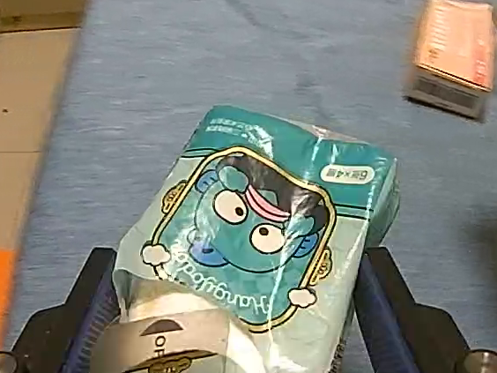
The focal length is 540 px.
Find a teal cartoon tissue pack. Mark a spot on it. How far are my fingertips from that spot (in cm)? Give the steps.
Where the fingertips would meet: pixel (239, 261), depth: about 13.1 cm
Teal cartoon tissue pack: pixel (262, 223), depth: about 12.3 cm
Ahead = object depth - fingertip depth = 12.3 - 13.1 = -0.8 cm
Right of the fingertips: about 0.5 cm
Down from the fingertips: about -1.1 cm
Straight-line distance = sqrt(ahead^2 + right^2 + down^2) = sqrt((-0.8)^2 + 0.5^2 + (-1.1)^2) = 1.4 cm
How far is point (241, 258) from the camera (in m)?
0.118
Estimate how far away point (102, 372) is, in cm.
9.9
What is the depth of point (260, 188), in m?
0.129
